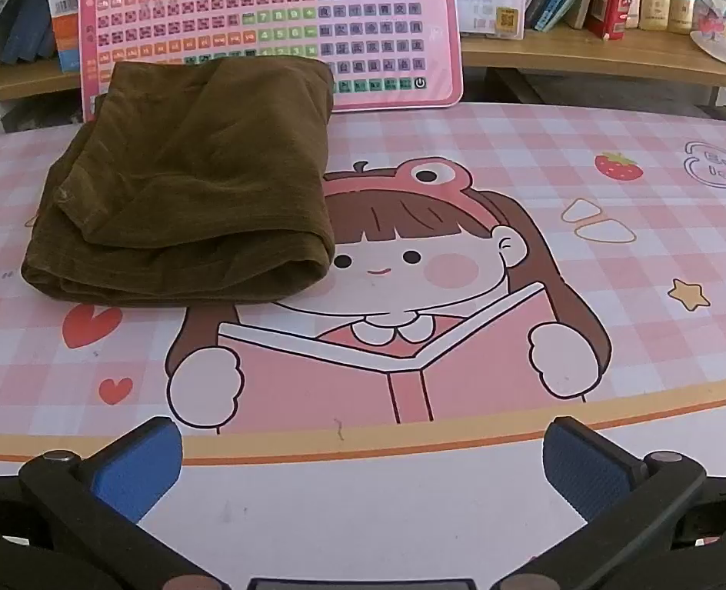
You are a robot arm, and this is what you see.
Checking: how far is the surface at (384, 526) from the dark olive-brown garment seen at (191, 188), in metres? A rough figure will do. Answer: 0.18
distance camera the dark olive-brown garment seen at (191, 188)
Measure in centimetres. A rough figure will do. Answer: 27
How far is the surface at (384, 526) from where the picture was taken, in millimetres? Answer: 193
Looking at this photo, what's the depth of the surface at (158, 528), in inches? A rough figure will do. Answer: 8
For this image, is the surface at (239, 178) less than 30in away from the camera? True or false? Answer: True.
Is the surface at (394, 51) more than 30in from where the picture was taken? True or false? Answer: False.
